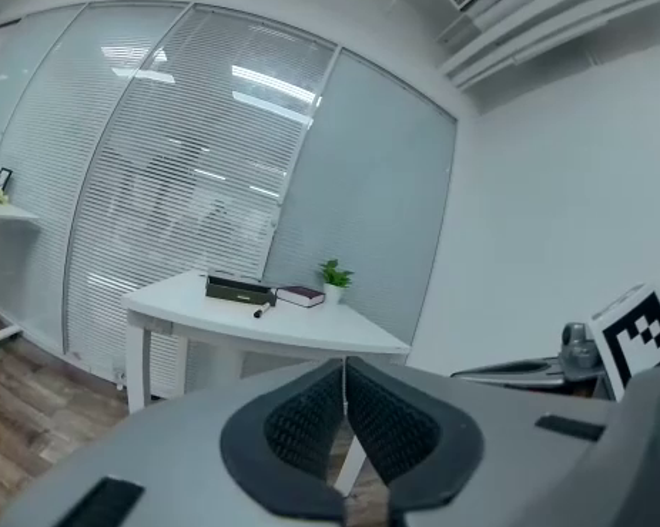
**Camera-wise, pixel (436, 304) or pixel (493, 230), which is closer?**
pixel (493, 230)

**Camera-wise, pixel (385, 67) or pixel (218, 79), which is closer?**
pixel (218, 79)

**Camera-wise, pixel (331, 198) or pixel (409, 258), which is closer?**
pixel (331, 198)

